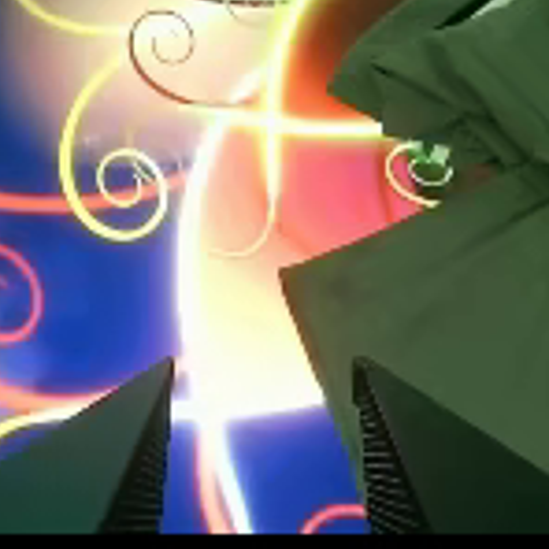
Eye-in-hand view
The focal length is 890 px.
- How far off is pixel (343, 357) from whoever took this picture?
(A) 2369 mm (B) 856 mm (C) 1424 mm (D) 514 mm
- D
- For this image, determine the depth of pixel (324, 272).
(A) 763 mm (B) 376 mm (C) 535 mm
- C
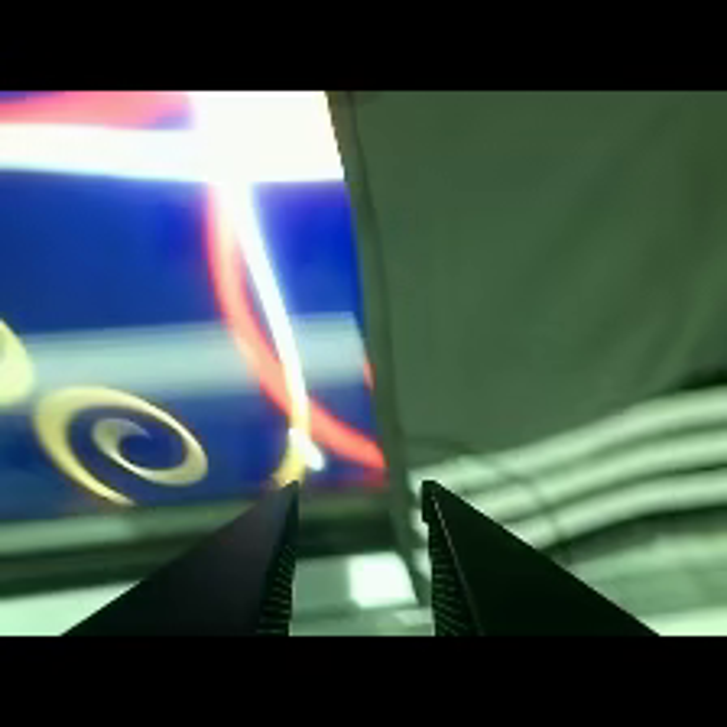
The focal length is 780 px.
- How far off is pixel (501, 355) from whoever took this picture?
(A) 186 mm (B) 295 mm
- B
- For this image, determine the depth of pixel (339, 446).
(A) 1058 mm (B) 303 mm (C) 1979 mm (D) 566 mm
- B
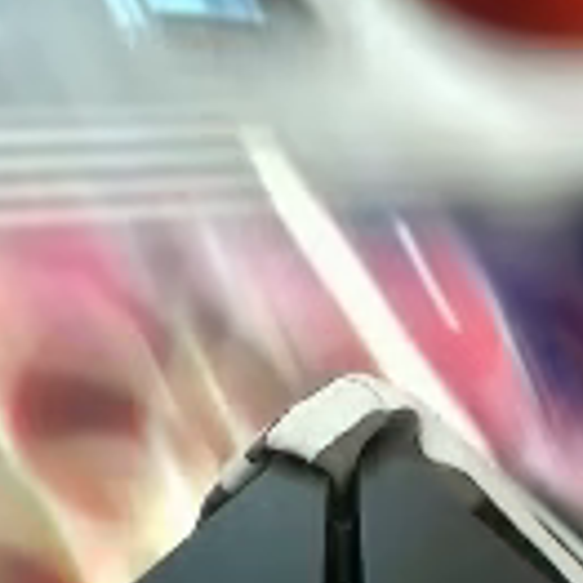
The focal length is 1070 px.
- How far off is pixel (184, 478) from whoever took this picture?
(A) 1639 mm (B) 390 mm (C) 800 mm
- C
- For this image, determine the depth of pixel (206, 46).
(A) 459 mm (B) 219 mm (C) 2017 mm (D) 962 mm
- D
